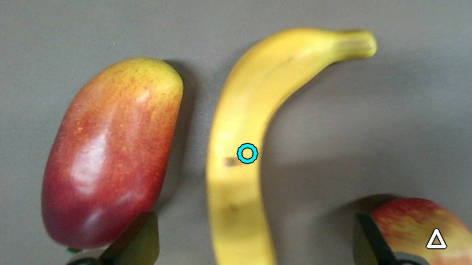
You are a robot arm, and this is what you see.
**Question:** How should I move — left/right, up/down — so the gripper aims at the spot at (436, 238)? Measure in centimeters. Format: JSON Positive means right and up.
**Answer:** {"right_cm": 9.4, "up_cm": -0.8}

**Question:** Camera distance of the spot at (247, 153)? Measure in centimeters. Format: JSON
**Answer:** {"answer_cm": 19.4}

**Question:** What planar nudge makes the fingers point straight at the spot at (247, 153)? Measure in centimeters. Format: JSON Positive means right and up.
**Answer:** {"right_cm": -0.7, "up_cm": 3.1}

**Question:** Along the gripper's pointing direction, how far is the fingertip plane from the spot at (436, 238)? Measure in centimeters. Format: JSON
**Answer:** {"answer_cm": 0.7}

